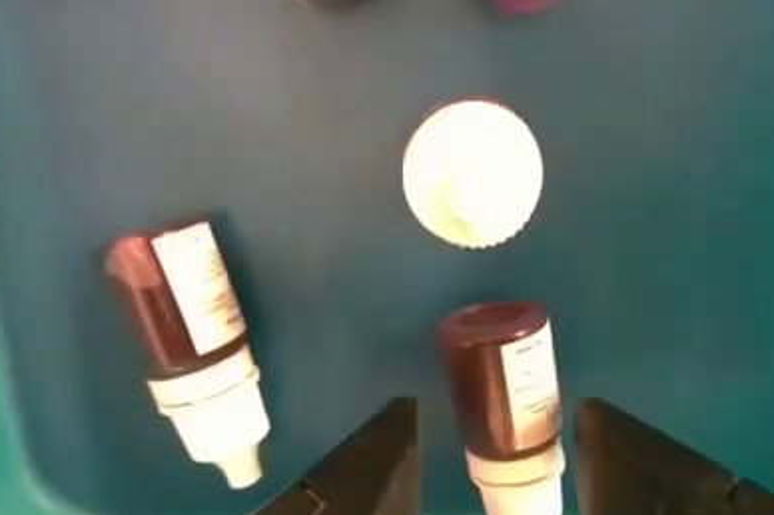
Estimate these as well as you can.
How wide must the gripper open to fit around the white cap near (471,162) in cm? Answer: About 1.7 cm, judging by the image.
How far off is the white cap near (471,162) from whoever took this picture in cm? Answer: About 7.7 cm.
